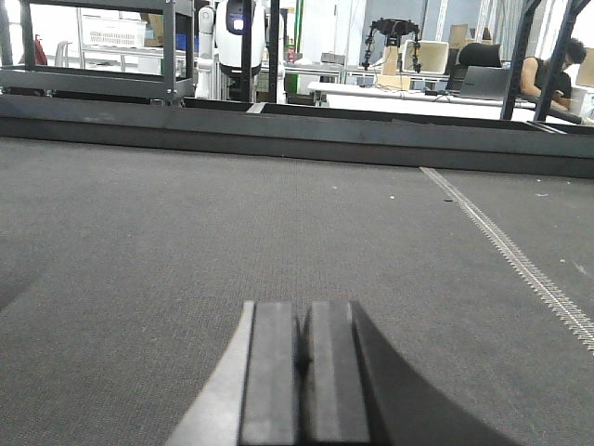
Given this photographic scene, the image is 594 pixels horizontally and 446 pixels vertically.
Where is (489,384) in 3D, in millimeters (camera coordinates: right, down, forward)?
(139, 127, 333)

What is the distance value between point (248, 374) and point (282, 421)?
0.53 inches

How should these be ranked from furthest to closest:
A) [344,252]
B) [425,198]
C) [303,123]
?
[303,123] > [425,198] > [344,252]

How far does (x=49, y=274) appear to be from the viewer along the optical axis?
44.3 cm

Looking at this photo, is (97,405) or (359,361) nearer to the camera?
(359,361)

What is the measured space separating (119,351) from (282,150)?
63.7cm

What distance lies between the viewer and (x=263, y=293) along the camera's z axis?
1.415 ft

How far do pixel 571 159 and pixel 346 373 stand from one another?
1.009 metres

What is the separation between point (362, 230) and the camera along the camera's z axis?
59.7 cm

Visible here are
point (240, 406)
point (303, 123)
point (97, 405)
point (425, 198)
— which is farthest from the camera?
point (303, 123)

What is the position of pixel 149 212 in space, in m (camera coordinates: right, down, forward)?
(-0.194, 0.006, 0.611)

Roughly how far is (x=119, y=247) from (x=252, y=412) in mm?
469

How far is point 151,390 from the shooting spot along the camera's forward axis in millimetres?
306

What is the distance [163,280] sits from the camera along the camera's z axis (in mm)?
445

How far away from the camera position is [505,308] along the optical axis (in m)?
0.433

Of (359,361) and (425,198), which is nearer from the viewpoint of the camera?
(359,361)

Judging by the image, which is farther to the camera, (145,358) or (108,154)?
(108,154)

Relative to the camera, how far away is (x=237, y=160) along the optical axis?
36.04 inches

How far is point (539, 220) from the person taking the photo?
26.55 inches

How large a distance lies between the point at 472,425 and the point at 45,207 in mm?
644

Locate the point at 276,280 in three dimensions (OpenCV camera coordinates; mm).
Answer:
(-20, 72, 458)

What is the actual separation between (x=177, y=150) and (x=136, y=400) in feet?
2.341

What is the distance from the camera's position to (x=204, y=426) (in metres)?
0.072
